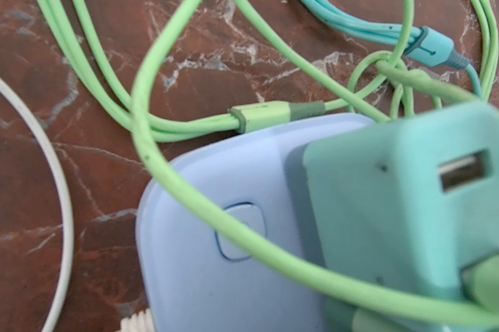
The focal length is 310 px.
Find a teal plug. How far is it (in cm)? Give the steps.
Pixel: (409, 183)
Edges: (396, 120), (439, 298)
Size in the image = sqrt((439 - 396)^2 + (298 - 120)^2) = 183 px
True size: about 3.3 cm
Depth = focal length * true size / size in the image = 310 * 3.3 / 183 = 5.6 cm
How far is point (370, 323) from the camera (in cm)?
7.7
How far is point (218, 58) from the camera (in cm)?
12.8
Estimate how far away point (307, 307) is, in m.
0.091
